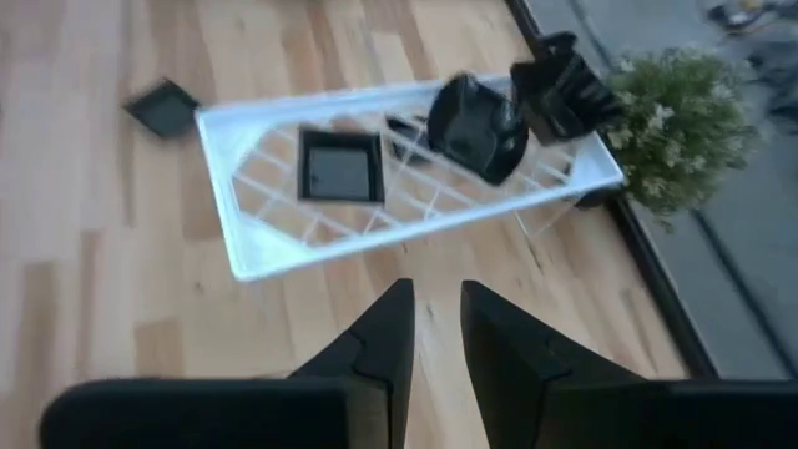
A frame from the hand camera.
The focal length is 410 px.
alignment move for the square black plate at column 339, row 155?
57 mm to the left, 1 mm up
gripper to the long white lattice-patterned tray at column 564, row 175: go left or go right?
right
How far forward, along the gripper's axis, is the long white lattice-patterned tray at column 564, row 175 from the tips of the jaws?
272 mm
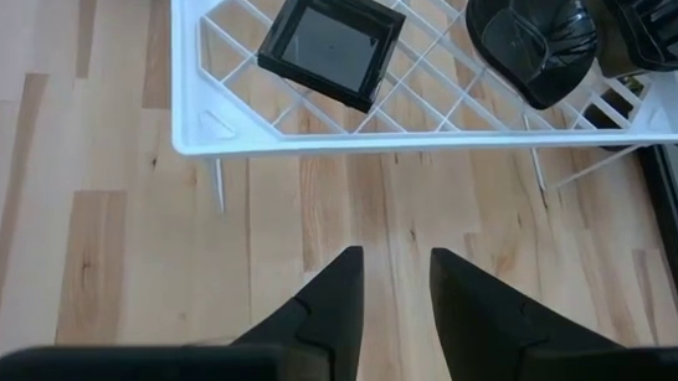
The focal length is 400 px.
alignment move for the long white lattice-patterned tray at column 232, row 122?
78 mm to the left, 18 mm up
gripper to the square black plate at column 329, row 41: go left or go right?
left
How far forward, along the gripper's axis, is the square black plate at column 329, row 41 from the tips of the jaws?
135 mm
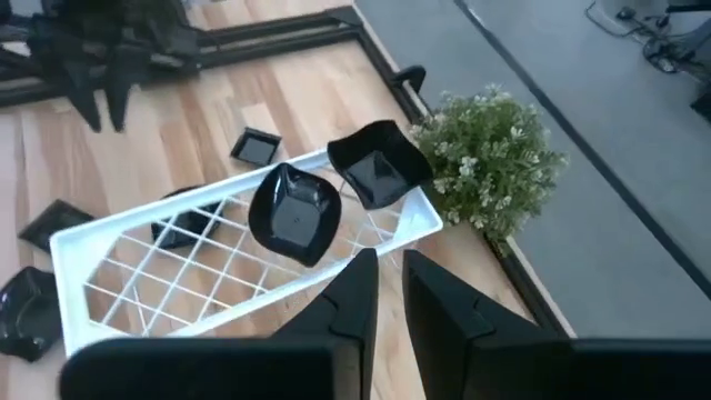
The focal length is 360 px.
gripper to the small glossy black wavy-edged dish at column 294, row 207: go left or go right?
left
How far forward, along the gripper's axis, is the small glossy black wavy-edged dish at column 294, row 207 from the tips of the jaws?
230 mm
